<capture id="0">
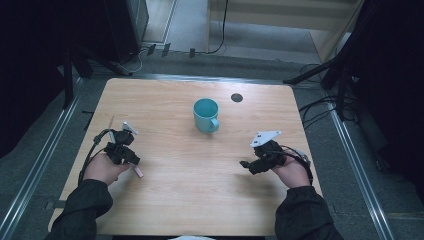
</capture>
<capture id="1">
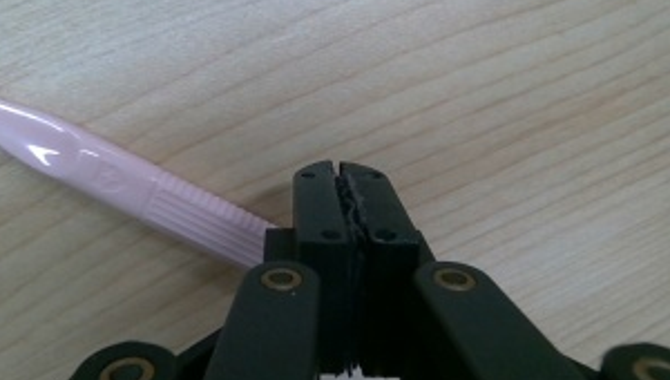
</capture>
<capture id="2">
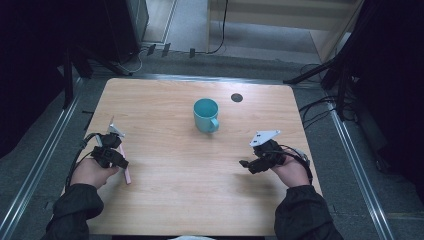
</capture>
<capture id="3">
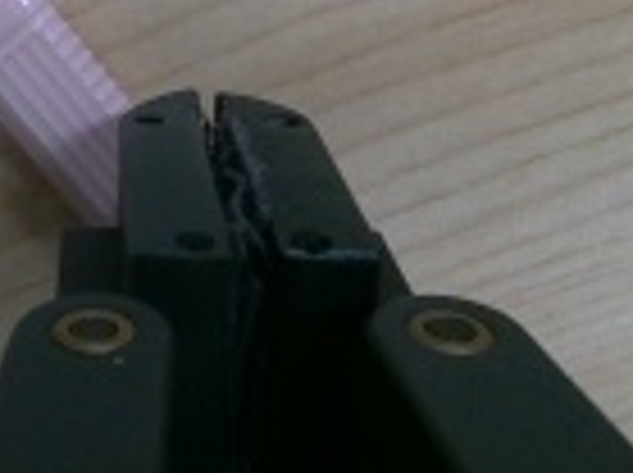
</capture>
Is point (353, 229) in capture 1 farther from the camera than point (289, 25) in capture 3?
Nope
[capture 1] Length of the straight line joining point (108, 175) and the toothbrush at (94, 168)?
0.3 cm
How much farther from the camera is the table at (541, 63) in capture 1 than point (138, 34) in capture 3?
2.2 cm
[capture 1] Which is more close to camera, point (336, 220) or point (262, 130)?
Point (336, 220)
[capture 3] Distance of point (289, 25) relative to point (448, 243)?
3.5 cm
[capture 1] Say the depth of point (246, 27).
11.0 cm
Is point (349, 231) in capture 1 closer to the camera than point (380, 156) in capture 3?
Yep
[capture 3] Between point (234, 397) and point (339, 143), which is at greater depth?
Point (339, 143)
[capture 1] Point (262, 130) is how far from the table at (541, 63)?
7.5 cm
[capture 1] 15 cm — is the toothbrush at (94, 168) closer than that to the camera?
Yep
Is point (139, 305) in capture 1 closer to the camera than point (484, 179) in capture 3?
Yep
